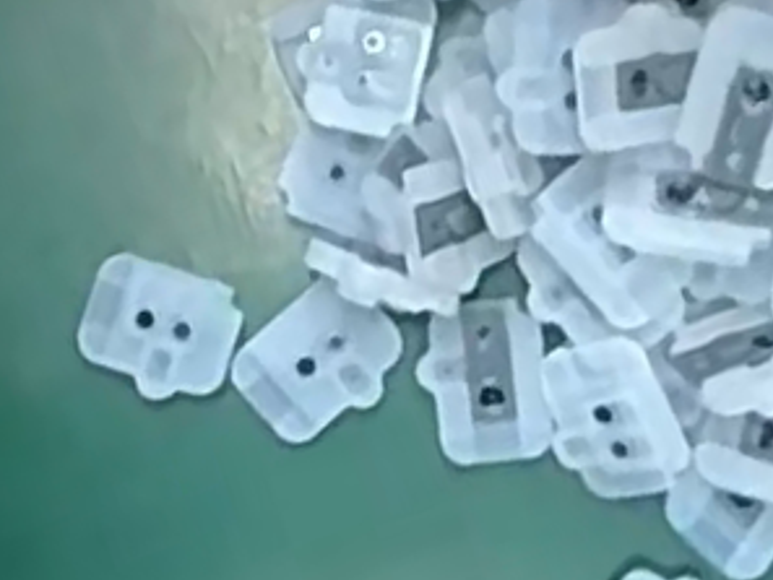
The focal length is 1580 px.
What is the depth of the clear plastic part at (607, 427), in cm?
20.7
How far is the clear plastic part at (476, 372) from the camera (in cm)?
21.4
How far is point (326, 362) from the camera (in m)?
0.213
